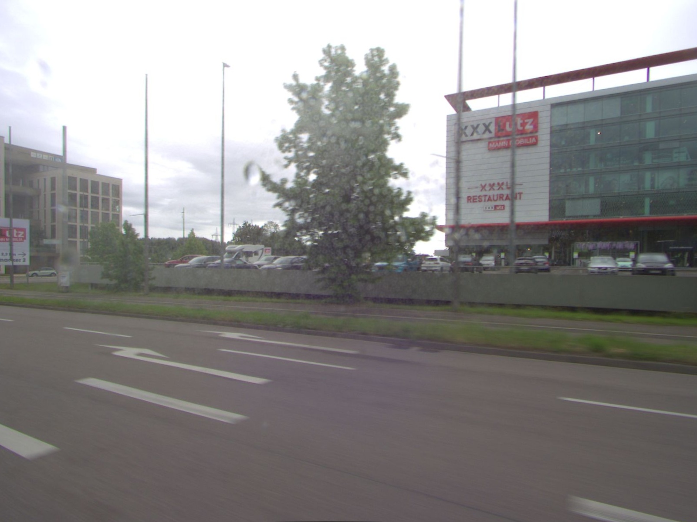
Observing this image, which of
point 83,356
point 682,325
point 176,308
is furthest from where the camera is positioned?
point 176,308

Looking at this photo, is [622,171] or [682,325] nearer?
[682,325]

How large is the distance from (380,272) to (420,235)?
4.81 m

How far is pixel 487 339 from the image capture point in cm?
893

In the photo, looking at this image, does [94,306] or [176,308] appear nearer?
[176,308]

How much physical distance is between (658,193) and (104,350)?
233ft

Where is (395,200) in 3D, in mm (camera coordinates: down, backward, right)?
(-2322, -17265, 1860)

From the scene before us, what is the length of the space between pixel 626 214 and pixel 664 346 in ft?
210

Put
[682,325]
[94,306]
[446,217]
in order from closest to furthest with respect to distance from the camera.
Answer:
1. [682,325]
2. [94,306]
3. [446,217]

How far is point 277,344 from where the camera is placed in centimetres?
900

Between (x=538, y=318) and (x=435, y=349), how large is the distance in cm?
507

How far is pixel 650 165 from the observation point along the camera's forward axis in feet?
200

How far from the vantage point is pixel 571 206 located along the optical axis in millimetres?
65482

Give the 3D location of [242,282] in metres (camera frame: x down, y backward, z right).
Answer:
(1.24, -26.13, -6.59)

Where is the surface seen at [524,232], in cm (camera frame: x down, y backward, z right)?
(-433, -6790, 2718)

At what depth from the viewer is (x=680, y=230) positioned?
5933 centimetres

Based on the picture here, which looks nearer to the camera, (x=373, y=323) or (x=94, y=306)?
(x=373, y=323)

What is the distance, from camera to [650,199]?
60.7 m

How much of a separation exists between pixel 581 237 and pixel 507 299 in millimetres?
53051

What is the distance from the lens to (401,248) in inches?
728

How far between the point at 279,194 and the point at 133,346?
8.30 m

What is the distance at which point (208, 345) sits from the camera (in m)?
8.74

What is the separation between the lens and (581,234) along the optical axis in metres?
64.5
